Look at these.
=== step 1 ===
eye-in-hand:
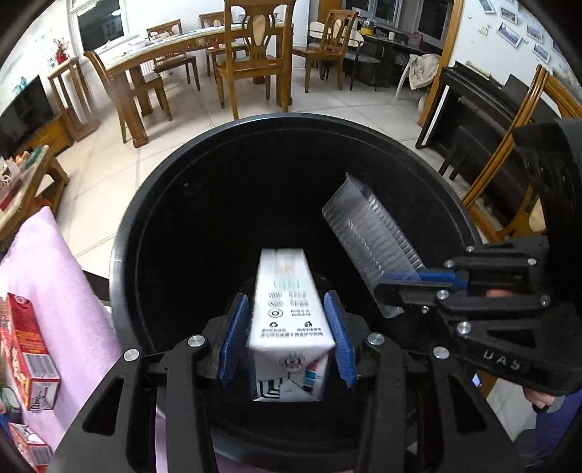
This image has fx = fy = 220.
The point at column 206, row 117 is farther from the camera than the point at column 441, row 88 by 56.3cm.
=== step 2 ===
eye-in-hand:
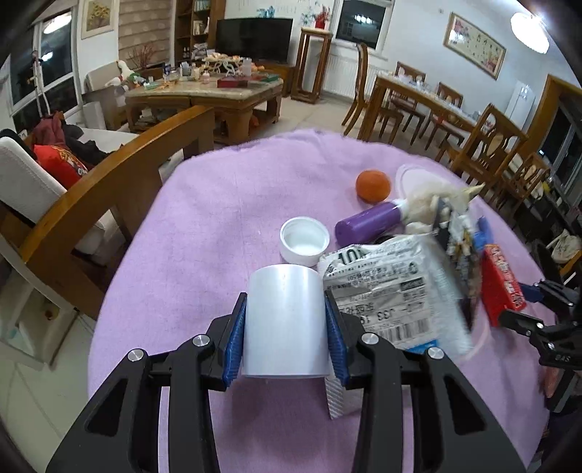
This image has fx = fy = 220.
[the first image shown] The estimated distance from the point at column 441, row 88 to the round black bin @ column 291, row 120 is 168.5cm.
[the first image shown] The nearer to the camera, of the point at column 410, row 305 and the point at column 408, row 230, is the point at column 410, row 305.
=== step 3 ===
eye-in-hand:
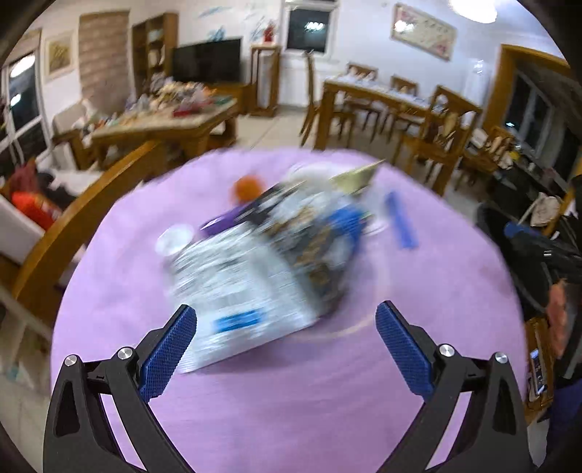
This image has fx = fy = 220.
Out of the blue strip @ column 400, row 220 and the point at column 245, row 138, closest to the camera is the blue strip @ column 400, row 220.
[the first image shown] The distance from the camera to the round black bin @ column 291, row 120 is 19.2cm.
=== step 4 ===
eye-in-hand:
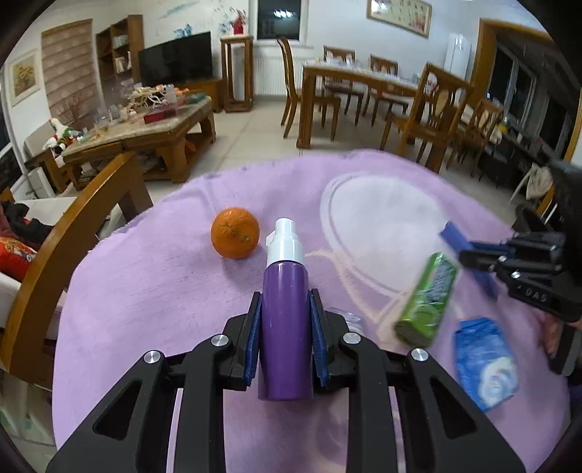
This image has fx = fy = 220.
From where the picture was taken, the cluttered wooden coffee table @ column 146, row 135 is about 110.1cm away.
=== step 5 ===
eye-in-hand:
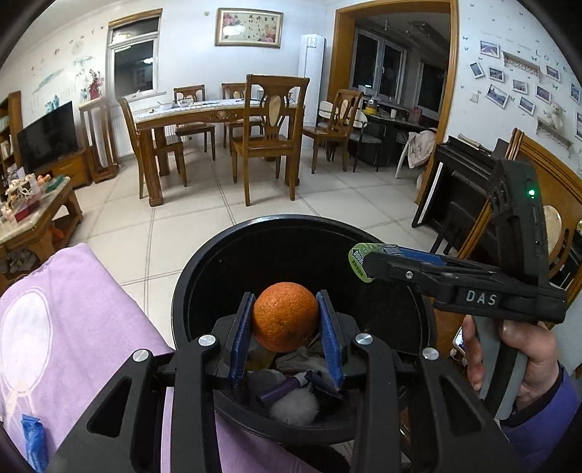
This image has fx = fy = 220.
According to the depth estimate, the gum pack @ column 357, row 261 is 18.4cm from the camera.
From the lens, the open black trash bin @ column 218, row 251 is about 25.5cm away.
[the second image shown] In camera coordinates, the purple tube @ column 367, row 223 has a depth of 16.3cm.
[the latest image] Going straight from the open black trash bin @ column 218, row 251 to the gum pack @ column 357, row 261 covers 15.7cm.
